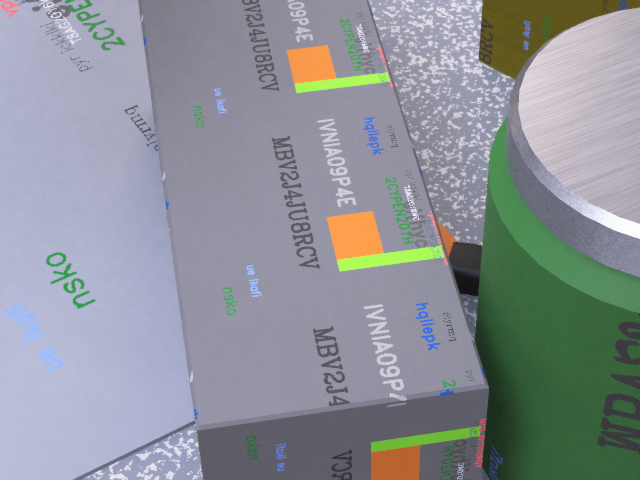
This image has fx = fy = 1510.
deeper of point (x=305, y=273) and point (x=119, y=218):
point (x=119, y=218)
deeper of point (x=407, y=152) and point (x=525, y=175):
point (x=407, y=152)
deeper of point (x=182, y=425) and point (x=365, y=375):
point (x=182, y=425)
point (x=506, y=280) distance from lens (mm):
347
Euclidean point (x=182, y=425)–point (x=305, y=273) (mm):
79
